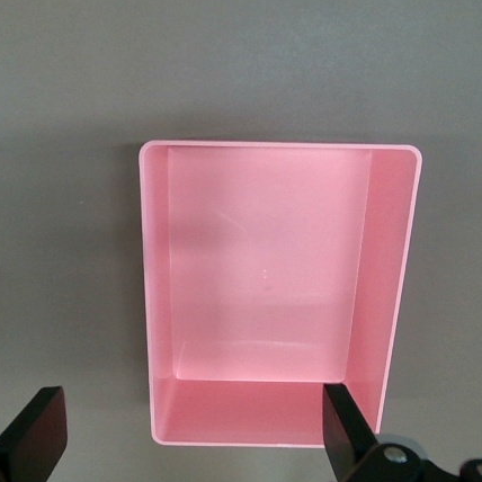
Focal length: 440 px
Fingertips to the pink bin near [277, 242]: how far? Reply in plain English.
The pink bin near [277, 242] sits 345 millimetres from the gripper's fingertips.

